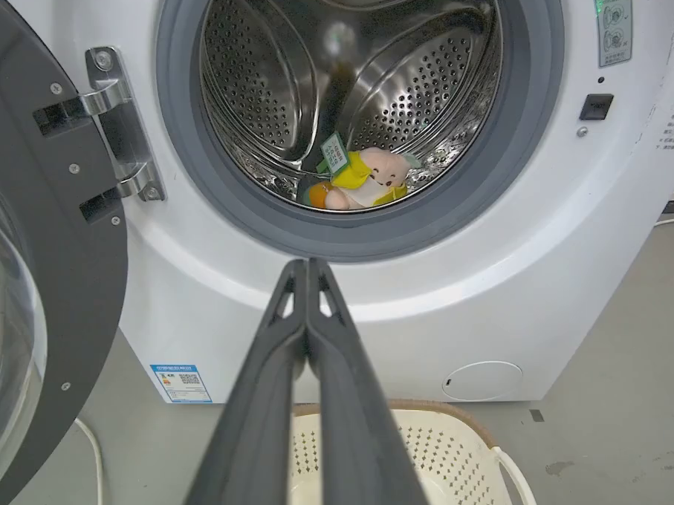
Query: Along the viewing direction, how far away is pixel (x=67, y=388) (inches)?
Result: Somewhere near 12.2 inches.
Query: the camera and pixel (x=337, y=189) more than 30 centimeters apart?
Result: Yes
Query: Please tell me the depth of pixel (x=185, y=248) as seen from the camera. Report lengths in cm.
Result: The depth is 40.5 centimeters.
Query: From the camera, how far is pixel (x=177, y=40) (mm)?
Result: It's roughly 275 millimeters from the lens.
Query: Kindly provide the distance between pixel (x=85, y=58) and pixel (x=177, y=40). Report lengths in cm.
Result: About 8.0 centimeters apart.
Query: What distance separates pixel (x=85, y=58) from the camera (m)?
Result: Roughly 0.276 meters.
